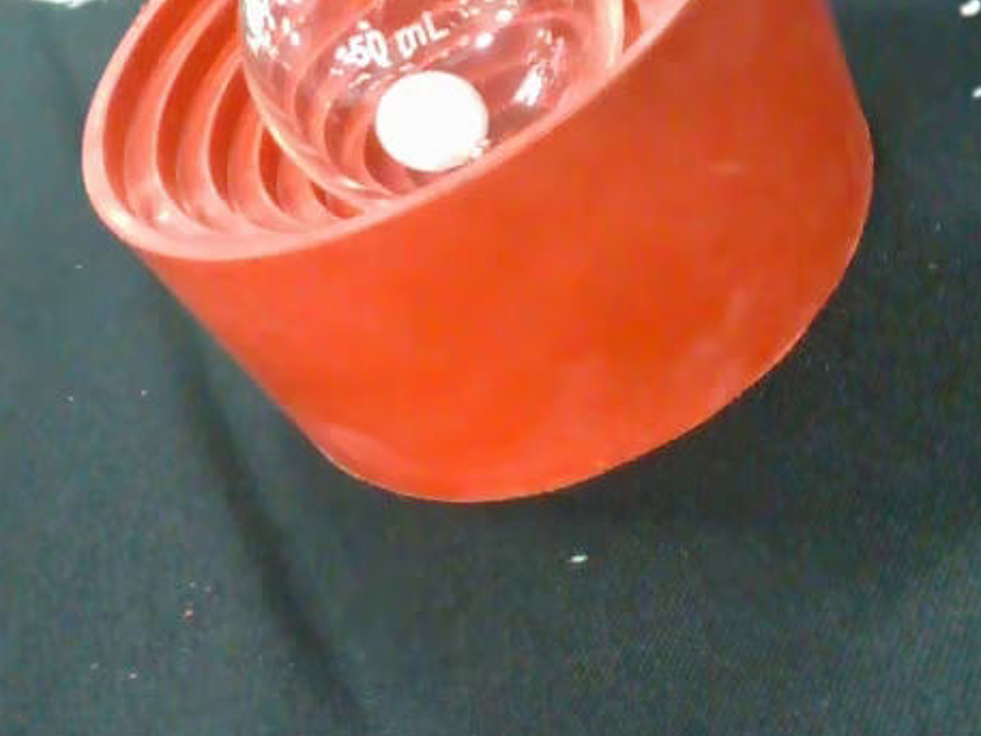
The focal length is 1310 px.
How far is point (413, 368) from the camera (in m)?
0.148
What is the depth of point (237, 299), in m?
0.147
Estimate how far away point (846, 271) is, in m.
0.166
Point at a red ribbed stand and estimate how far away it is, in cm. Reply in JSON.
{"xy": [492, 333], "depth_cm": 14.3}
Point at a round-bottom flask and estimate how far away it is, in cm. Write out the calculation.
Pixel: (430, 5)
Endpoints: (241, 27), (621, 27)
Apparent span = 621 − 241 = 380 px
Actual span ≈ 4.8 cm
Distance from the camera = focal length × actual span / apparent span = 1310 × 4.8 / 380 = 16.5 cm
